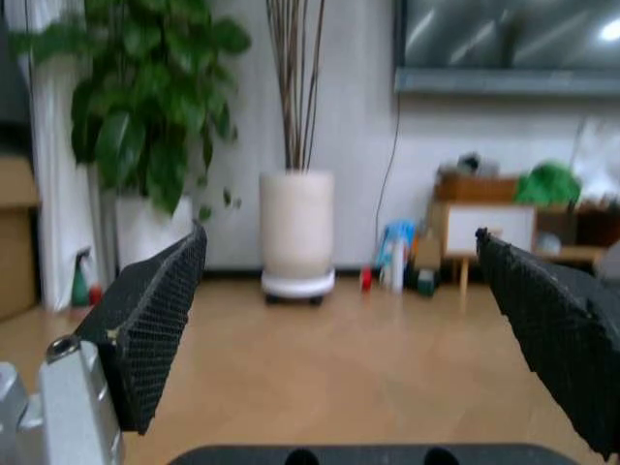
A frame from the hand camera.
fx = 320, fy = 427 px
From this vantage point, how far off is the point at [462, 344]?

1.225 m

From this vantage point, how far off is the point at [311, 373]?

1.036 m

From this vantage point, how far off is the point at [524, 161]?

2.058 m

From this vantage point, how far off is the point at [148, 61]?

1.422 m

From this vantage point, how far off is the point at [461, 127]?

2.041 m

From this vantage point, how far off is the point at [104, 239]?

1.737 m

